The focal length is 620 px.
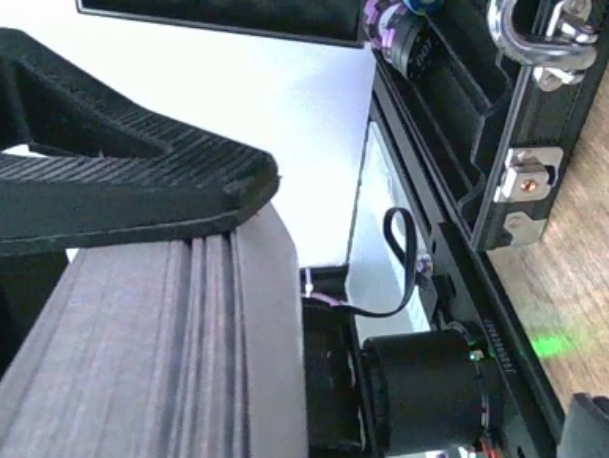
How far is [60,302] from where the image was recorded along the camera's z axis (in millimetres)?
67

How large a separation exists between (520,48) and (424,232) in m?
0.24

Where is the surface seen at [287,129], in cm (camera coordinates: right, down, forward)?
(-1.5, -9.2, 56.8)

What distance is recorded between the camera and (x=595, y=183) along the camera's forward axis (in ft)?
0.76

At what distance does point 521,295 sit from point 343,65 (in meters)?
0.30

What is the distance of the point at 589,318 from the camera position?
0.24 metres

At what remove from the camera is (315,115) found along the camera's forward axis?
1.848 feet

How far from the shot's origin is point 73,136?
0.357ft

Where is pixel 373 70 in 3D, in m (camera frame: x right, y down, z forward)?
(0.062, -0.141, 0.539)

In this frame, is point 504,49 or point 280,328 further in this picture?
point 504,49

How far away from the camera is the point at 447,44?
0.31m

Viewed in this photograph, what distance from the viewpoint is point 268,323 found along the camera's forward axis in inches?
2.64

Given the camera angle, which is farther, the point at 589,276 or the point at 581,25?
the point at 589,276

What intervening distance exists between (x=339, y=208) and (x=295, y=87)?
0.515ft

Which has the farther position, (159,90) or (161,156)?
(159,90)

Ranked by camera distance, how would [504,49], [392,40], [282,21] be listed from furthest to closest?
[282,21] → [392,40] → [504,49]

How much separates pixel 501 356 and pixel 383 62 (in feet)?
0.66

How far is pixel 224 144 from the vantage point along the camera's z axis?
91mm

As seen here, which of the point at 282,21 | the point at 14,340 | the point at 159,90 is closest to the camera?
the point at 14,340

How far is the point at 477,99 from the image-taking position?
295 millimetres

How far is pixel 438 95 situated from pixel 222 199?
0.927 ft

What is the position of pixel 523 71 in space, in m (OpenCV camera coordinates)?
(0.079, -0.056, 0.213)

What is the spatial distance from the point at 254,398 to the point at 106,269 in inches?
1.14
